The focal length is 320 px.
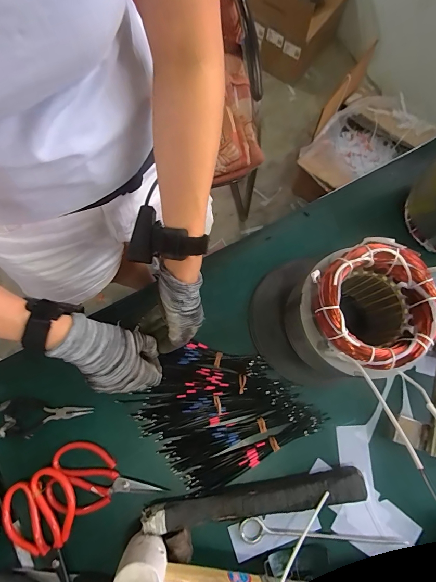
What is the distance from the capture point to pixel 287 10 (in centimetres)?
126.3

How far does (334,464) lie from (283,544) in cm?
12.4

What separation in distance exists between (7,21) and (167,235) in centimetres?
21.8

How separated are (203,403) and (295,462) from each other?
0.503 ft

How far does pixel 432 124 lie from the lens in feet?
3.69

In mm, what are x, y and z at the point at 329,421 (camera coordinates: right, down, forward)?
(164, 192, 473)

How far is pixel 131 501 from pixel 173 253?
1.111 feet

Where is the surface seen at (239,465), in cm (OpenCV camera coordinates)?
(2.9, 24.2, 44.8)

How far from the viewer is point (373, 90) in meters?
1.44

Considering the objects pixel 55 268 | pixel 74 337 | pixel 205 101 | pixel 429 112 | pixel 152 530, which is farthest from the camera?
pixel 429 112

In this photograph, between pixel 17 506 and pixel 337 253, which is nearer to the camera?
pixel 337 253

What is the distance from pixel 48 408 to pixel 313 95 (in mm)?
1599

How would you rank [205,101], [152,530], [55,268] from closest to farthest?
[205,101], [152,530], [55,268]

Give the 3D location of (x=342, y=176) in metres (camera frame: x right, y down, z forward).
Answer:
(0.391, -0.361, 1.016)

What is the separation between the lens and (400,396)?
1.588 ft

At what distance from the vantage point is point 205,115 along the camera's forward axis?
30.9 cm

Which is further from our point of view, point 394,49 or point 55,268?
point 394,49

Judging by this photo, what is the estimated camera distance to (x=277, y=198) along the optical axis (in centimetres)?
137.2

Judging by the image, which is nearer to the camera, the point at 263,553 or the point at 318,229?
the point at 263,553

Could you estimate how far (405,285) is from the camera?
371 millimetres

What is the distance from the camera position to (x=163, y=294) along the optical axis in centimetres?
39.7

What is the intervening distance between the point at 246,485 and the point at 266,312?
0.24 meters

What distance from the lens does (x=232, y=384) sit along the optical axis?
1.541 feet
